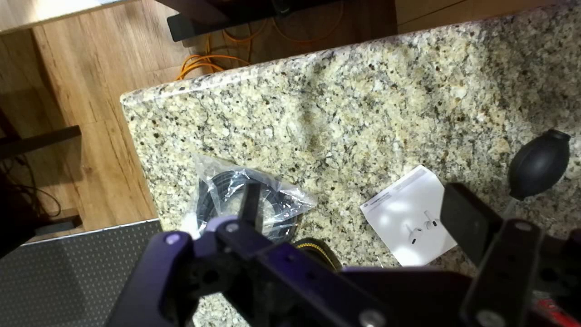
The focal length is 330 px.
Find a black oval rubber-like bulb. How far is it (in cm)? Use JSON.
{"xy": [540, 164], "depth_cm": 39.8}
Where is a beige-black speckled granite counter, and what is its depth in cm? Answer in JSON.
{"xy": [345, 122], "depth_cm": 42.8}
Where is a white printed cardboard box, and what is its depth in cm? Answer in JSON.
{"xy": [395, 213], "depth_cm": 41.3}
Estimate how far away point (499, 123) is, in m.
0.43
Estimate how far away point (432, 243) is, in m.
0.42
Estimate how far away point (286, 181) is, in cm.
44.8
